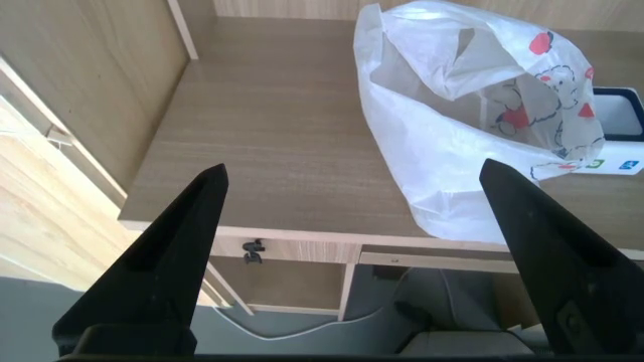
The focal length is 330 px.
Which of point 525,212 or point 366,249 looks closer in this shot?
point 525,212

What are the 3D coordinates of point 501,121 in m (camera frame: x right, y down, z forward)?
(0.278, -0.108, 0.515)

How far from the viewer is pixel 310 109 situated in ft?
1.76

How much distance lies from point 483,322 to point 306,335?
55.2 centimetres

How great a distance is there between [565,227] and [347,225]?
0.34m

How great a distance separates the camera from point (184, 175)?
0.46m

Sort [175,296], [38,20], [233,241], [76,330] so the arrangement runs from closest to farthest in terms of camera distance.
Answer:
1. [76,330]
2. [175,296]
3. [38,20]
4. [233,241]

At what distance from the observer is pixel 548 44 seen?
40.7 centimetres

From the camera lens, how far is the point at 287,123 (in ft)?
1.70

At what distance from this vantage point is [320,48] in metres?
0.63

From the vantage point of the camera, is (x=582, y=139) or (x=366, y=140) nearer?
(x=582, y=139)

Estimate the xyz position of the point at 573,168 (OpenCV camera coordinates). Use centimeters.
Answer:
(24.0, -2.1, 31.8)

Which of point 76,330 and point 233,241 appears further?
point 233,241

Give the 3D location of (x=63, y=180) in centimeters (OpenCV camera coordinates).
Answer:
(-34.1, -1.4, 43.4)

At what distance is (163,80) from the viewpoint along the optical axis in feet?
1.78

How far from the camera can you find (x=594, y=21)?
0.66 m

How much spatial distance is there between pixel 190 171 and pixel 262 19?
15.46 inches

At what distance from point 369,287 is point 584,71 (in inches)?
33.30

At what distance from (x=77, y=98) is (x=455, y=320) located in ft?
3.57

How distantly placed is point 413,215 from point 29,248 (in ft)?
2.67

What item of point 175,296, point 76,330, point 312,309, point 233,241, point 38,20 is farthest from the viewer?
point 312,309

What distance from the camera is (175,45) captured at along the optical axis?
0.56m

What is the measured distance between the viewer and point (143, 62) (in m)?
0.49
